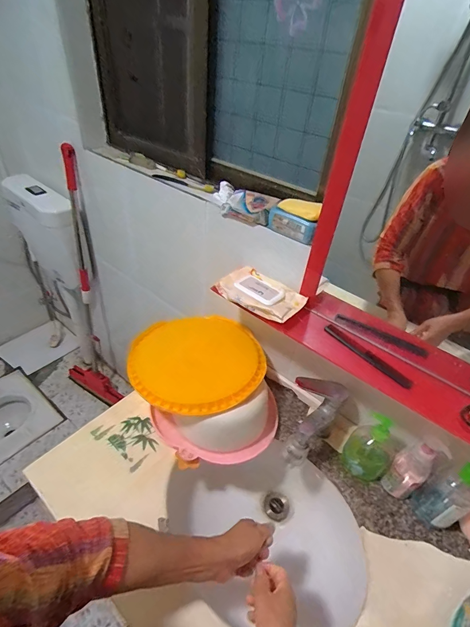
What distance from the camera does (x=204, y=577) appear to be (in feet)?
1.506

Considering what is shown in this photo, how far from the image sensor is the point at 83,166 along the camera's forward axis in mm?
1038

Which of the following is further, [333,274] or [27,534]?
[333,274]

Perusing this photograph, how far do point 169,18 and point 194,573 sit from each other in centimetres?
118.6

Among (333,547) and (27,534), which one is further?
(333,547)

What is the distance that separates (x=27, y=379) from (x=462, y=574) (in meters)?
1.838

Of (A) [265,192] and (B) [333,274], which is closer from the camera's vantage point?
(A) [265,192]

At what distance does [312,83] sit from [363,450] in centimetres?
70.7

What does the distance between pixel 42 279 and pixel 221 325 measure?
1.366 metres

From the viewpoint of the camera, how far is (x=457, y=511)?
561 millimetres

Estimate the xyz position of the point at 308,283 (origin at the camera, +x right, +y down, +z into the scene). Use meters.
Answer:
(0.147, -0.059, 0.653)

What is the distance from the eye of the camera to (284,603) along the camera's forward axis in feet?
1.429

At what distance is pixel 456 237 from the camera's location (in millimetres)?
953

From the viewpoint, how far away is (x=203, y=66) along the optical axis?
2.239 ft

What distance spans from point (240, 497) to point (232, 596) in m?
0.182

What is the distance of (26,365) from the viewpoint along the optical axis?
1729mm

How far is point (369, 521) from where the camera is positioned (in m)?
0.615

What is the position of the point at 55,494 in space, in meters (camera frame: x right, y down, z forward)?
(-0.327, 0.331, 0.597)

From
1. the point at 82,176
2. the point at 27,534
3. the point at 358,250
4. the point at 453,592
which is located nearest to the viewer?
the point at 27,534

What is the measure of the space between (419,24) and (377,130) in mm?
441

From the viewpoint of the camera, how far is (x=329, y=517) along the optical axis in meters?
0.719

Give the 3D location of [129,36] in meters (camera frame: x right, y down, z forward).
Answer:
(-0.260, -0.683, 0.805)

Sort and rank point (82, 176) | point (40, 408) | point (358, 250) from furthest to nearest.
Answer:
1. point (358, 250)
2. point (40, 408)
3. point (82, 176)
